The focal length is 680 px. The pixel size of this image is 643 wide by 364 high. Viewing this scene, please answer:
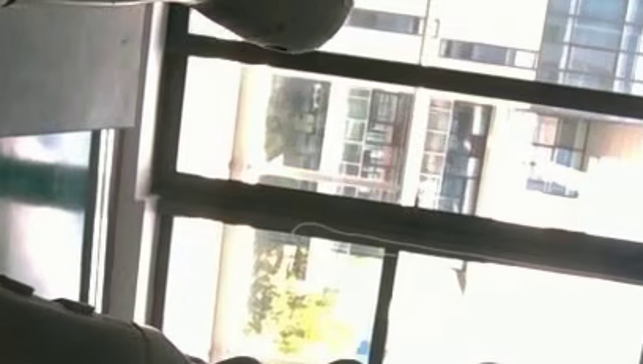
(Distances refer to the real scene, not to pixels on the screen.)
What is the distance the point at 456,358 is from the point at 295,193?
0.65 m

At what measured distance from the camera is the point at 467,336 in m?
1.86

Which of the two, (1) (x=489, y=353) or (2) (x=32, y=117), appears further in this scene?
(1) (x=489, y=353)

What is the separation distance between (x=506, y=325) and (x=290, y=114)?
0.83 meters

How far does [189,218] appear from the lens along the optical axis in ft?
6.39

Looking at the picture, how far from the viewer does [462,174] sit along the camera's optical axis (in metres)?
1.79

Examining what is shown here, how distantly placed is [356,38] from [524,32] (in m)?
0.44

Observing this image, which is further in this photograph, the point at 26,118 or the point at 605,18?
the point at 605,18

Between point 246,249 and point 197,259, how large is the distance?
0.494 feet

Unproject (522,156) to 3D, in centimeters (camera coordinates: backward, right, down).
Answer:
(-174.8, 52.5, -6.5)

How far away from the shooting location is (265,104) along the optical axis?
1.89 m

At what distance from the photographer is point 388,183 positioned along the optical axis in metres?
1.84

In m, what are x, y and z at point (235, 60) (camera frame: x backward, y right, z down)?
(-1.893, -0.233, -0.333)

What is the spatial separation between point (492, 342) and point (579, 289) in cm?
27.8

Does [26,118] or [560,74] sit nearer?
[26,118]

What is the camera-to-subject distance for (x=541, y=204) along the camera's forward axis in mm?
1746

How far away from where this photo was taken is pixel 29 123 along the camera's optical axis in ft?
1.88

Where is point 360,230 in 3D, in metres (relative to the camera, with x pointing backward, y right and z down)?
(-1.828, 0.106, 0.133)

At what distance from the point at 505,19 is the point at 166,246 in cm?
111.9

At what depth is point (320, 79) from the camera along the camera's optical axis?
185.3 centimetres

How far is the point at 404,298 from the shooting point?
1.88 m
